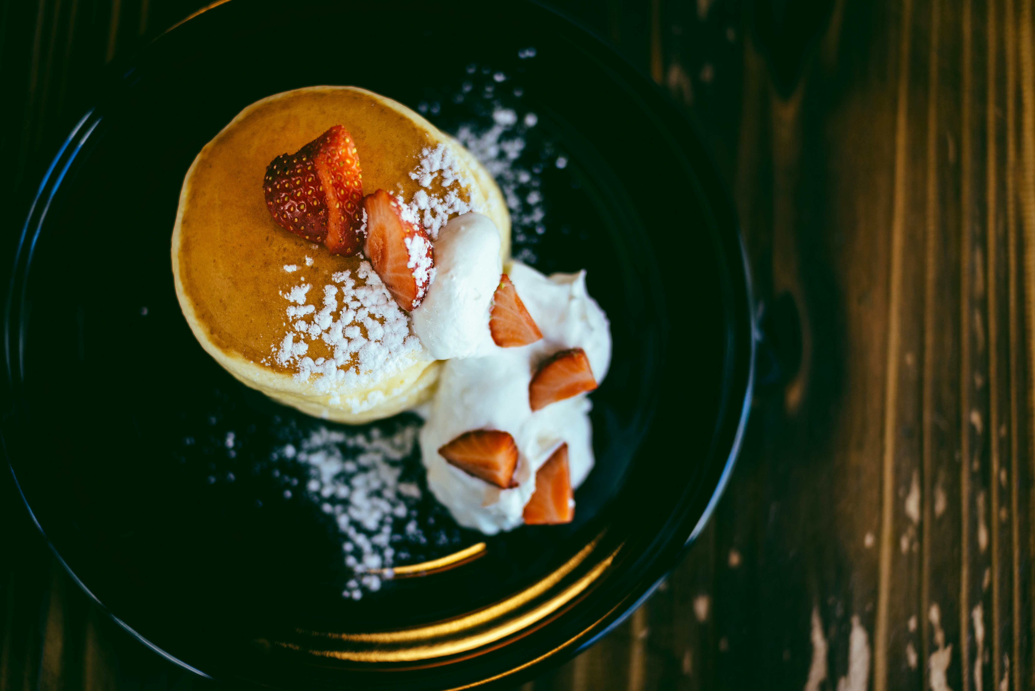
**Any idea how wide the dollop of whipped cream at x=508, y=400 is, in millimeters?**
about 74 mm

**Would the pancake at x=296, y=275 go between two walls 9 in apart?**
yes

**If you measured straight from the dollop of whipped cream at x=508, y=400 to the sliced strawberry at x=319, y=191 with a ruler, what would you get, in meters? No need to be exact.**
about 0.09 m

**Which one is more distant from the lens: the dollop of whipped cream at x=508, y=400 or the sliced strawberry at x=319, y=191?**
the dollop of whipped cream

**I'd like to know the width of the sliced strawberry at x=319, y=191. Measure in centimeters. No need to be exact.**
about 3 cm

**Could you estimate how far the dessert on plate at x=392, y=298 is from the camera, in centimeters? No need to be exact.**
about 22 cm

